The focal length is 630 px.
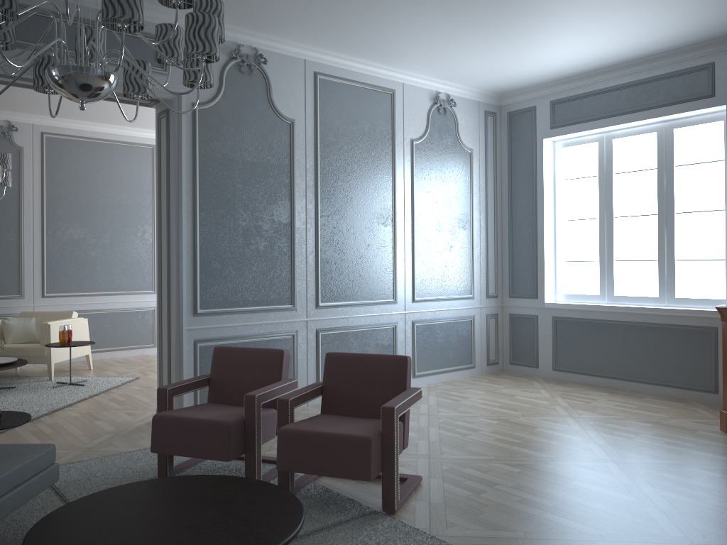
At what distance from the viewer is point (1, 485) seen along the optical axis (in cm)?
216

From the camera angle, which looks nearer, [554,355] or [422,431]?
[422,431]

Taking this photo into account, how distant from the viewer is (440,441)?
3835mm

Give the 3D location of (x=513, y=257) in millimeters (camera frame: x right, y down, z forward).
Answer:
(1482, -42, 6213)

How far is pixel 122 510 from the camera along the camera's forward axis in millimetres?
2164

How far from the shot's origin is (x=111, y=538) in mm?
1944

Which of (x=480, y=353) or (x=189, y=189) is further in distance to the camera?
(x=480, y=353)

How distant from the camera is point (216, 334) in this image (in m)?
4.35

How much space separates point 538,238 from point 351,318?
2.09 metres

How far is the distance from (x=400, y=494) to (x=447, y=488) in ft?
0.94

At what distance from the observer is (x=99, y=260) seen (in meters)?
7.36

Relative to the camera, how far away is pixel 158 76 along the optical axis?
4.10 metres

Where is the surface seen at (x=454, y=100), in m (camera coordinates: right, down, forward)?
(0.84, -1.49, 5.83)

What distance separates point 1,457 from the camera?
237 centimetres

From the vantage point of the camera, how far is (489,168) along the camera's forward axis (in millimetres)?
6209

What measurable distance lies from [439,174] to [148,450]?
3430mm

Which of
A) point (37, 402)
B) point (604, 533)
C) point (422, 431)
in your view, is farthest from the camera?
point (37, 402)

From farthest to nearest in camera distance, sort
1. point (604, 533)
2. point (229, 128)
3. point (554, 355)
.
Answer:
1. point (554, 355)
2. point (229, 128)
3. point (604, 533)

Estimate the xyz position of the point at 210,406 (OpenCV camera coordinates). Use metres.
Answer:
(-0.80, 0.76, 3.30)

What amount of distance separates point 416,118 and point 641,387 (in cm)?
297

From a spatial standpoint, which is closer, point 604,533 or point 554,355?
point 604,533

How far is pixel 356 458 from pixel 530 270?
3.87 m

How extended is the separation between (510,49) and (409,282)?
81.6 inches
